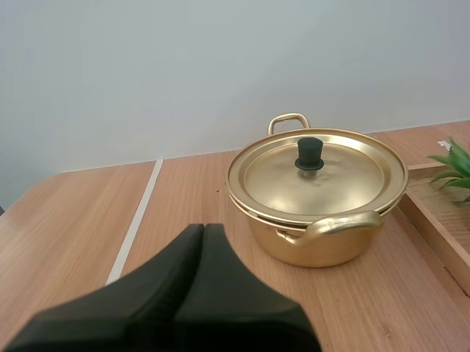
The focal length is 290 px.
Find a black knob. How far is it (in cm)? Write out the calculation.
Location: (310, 153)
Endpoints: (309, 137), (309, 170)
Span in pixels = 170 − 137 = 33 px
Actual span ≈ 3.3 cm
Distance = focal length × actual span ÷ span in pixels = 290 × 3.3 ÷ 33 = 29.0 cm
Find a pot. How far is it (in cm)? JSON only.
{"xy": [323, 246], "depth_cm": 23.4}
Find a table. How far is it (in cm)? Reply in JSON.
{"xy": [67, 242], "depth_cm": 34.3}
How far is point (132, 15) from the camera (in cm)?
38.2
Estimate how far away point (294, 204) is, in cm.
24.6
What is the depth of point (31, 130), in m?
0.464
